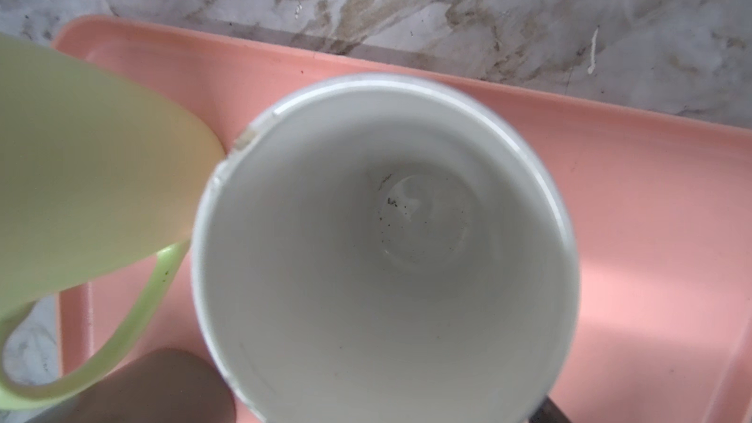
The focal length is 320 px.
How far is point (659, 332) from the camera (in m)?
0.16
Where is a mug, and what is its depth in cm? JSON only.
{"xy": [95, 161], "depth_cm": 9.9}
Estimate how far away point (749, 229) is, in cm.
15.0
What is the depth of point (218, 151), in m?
0.17
